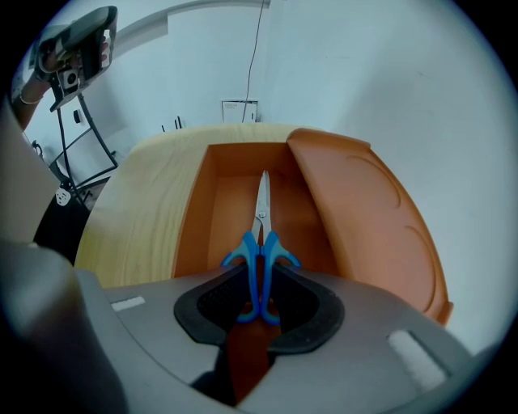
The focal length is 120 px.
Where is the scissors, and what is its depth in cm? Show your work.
Location: (248, 249)
Opposite edges: (242, 242), (299, 263)
Size in pixels = √((299 − 242)² + (263 − 242)²) = 61 px
True size ≈ 5.5 cm
Depth = focal length × true size / size in pixels = 120 × 5.5 / 61 = 10.8 cm
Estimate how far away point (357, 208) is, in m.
0.085
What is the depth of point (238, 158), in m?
0.161
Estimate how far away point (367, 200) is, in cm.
9.1
